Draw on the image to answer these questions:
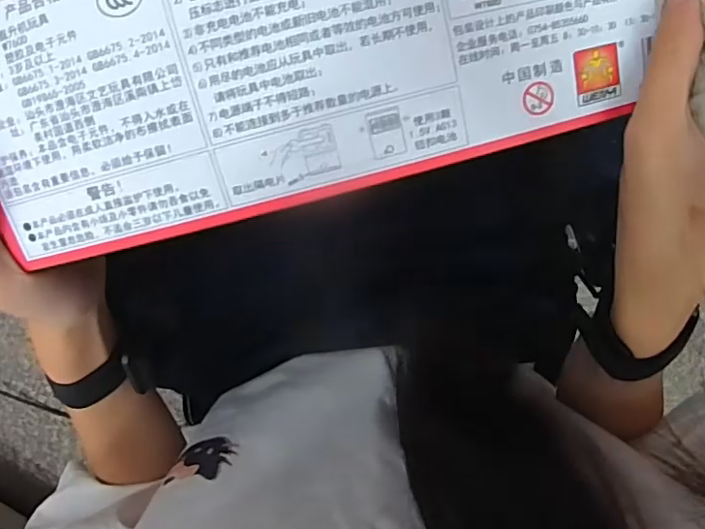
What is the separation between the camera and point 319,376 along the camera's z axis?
34.3cm

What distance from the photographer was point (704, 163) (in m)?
0.169

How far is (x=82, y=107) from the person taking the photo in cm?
17.1

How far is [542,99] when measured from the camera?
189mm

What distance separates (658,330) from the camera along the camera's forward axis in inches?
8.72

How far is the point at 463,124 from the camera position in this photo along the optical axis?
0.622 feet

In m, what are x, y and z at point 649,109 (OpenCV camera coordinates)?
(0.101, -0.048, 0.178)

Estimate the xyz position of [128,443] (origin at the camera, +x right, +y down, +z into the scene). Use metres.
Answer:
(-0.125, 0.107, 0.312)

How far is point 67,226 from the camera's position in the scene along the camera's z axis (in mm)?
191

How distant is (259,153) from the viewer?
7.36 inches

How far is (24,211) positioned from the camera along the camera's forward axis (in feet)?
0.611
